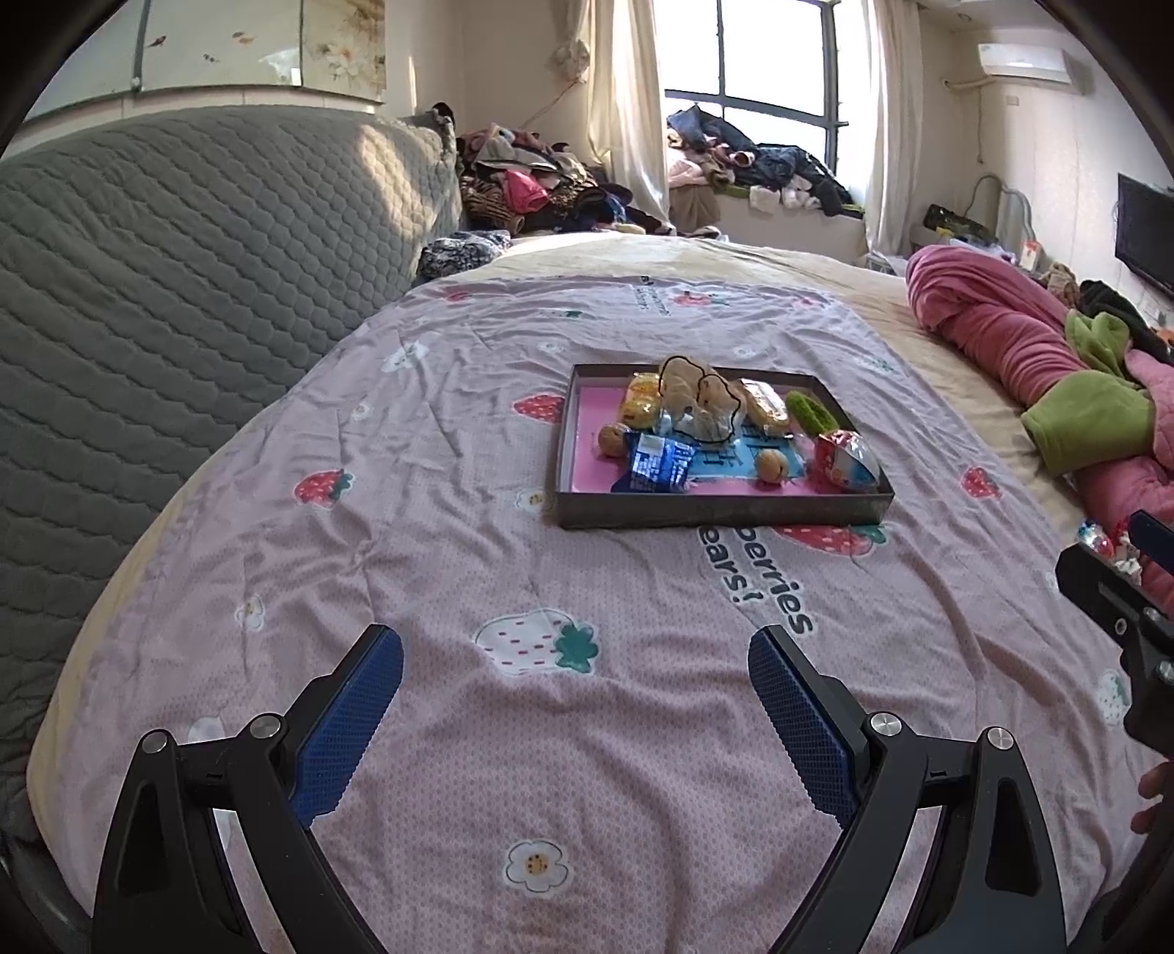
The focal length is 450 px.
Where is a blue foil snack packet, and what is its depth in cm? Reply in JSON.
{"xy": [658, 465], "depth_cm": 37.9}
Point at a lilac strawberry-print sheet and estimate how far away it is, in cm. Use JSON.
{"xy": [577, 773], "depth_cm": 21.0}
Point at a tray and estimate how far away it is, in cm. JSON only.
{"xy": [585, 501], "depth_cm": 35.3}
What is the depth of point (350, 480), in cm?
39.6
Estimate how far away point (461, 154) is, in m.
1.56
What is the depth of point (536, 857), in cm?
17.4
